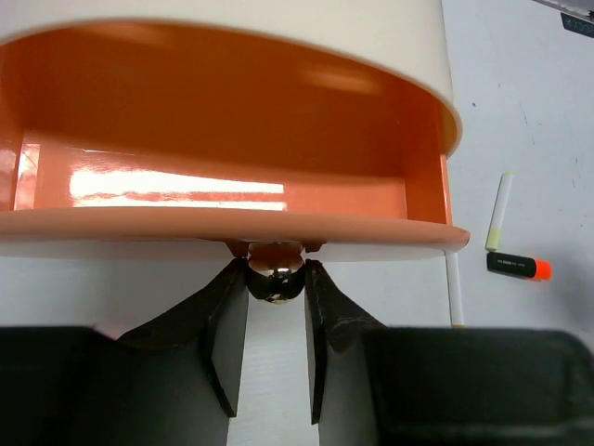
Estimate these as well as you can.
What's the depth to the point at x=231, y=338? 10 centimetres
